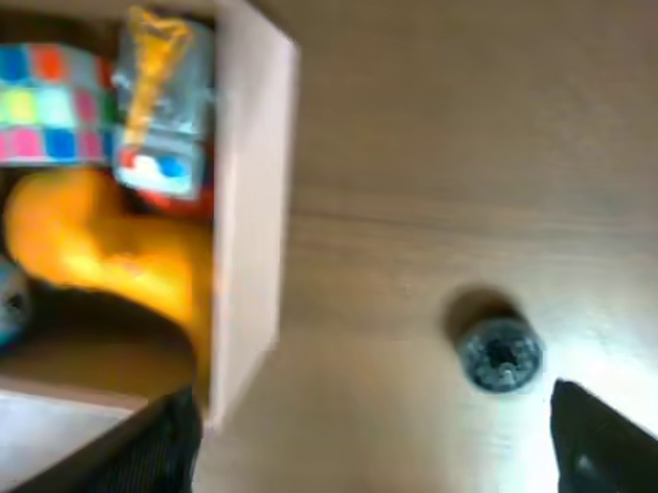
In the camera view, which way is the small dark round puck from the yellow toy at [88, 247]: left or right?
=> right
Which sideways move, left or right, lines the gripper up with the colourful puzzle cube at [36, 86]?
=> left
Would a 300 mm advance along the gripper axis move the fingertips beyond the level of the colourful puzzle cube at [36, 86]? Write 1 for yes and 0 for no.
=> 1
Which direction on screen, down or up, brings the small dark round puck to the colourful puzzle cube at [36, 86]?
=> up
